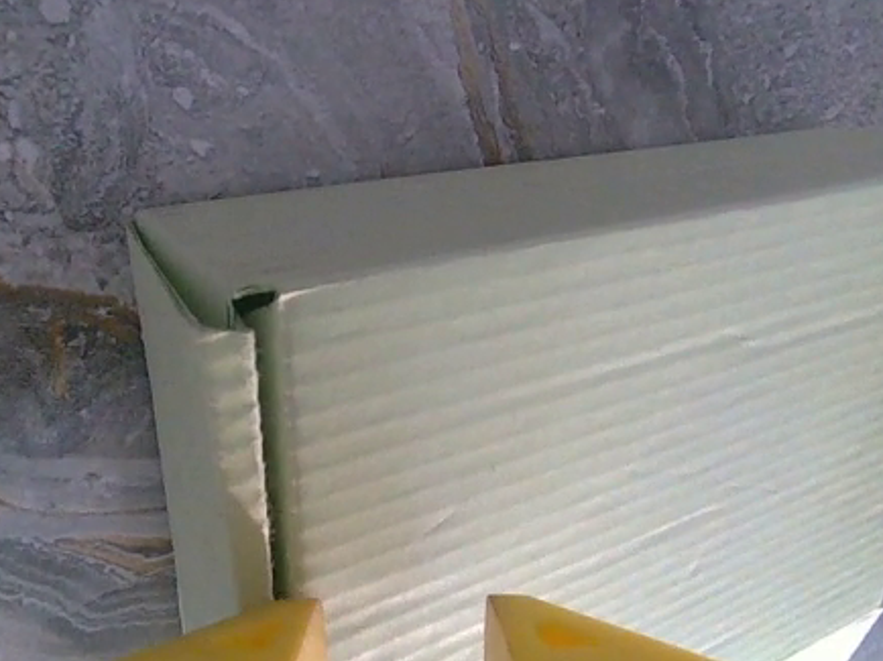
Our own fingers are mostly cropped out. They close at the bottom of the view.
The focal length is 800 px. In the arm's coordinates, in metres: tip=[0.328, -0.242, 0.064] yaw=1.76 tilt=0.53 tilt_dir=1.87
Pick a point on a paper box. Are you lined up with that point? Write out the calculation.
Paper box: at (650, 389)
Going straight down, the gripper lands at: (371, 603)
Offset right in the picture ≈ 0.044 m
Offset up in the picture ≈ 0.018 m
Picture right, in the arm's axes = (cos(yaw), sin(yaw)) = (cos(1.76), sin(1.76)) = (-0.188, 0.982)
Picture up, in the arm's axes = (-sin(yaw), cos(yaw)) = (-0.982, -0.188)
Move = offset right × picture right + offset up × picture up = 0.044 × (-0.188, 0.982) + 0.018 × (-0.982, -0.188) = (-0.026, 0.040) m
Target = tip + move = (0.328, -0.242) + (-0.026, 0.040) = (0.302, -0.202) m
Distance to move = √((-0.026)² + 0.040²) = 0.048 m
Lined up (within 0.02 m)? 0.048 ≥ 0.02, so no
